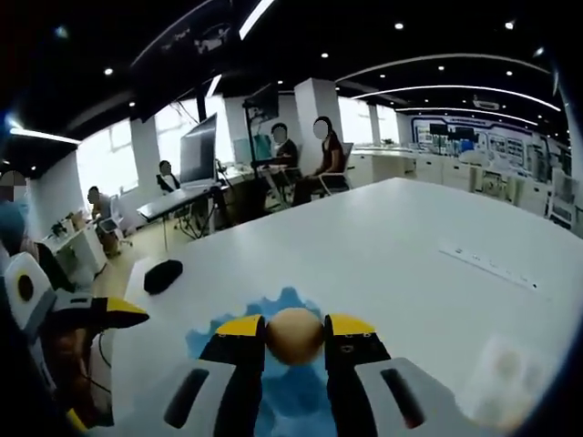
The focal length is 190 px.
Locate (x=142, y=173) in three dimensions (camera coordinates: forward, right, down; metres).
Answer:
(3.284, -3.498, -1.214)

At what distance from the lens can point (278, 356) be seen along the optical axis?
0.098 metres

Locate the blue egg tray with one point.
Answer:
(205, 338)

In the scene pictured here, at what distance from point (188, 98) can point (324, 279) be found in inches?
194.43

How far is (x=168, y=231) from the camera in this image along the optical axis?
3.077 m

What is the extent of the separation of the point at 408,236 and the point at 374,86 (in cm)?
611.4

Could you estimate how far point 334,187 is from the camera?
212.4 centimetres

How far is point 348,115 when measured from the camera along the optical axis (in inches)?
208.07

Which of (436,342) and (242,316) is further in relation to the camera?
(242,316)

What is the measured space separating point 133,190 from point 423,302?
16.562 ft

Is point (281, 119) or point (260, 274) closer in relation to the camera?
point (260, 274)

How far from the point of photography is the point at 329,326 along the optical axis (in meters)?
0.096

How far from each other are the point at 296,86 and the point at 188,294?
5.262 m

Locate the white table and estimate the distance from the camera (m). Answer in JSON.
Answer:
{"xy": [392, 246], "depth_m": 0.346}

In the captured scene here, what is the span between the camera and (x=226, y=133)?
404.0 cm

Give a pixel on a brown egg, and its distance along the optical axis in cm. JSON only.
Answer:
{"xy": [294, 337], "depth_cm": 9.8}

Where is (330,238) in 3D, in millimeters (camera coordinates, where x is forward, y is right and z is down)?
(415, 78, 28)

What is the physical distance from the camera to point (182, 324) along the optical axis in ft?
0.723

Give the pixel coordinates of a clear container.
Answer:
[506, 369]

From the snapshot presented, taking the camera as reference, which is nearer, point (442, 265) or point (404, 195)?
point (442, 265)

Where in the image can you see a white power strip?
[490, 264]

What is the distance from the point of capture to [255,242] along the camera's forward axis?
446 millimetres
